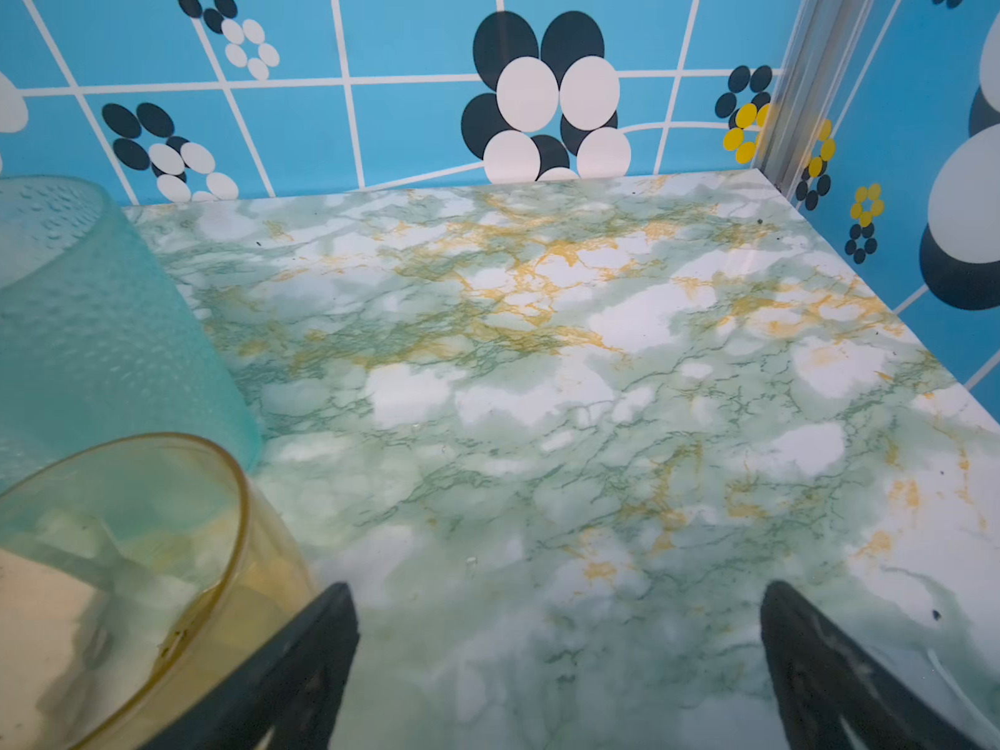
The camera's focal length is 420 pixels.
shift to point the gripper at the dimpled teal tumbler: Left 136 millimeters; up 35 millimeters
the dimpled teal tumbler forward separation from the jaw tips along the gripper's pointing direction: 47 millimeters
